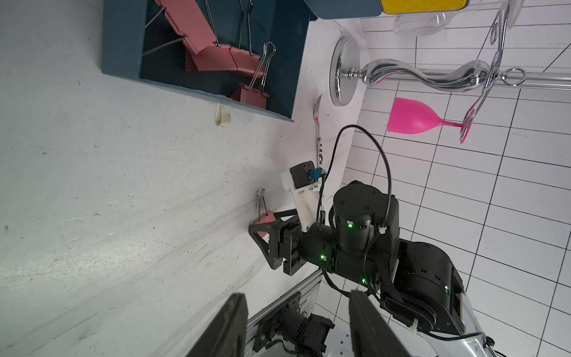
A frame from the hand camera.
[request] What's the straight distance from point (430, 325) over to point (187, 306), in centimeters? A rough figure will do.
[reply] I get 29 cm.
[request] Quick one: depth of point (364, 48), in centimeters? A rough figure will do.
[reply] 65 cm.
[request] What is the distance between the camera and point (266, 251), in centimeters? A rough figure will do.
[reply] That's 34 cm.
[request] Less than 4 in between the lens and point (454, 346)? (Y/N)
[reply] N
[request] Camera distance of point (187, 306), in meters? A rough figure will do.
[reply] The camera is 0.31 m from point (187, 306).
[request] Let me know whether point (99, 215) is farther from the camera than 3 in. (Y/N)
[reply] Y
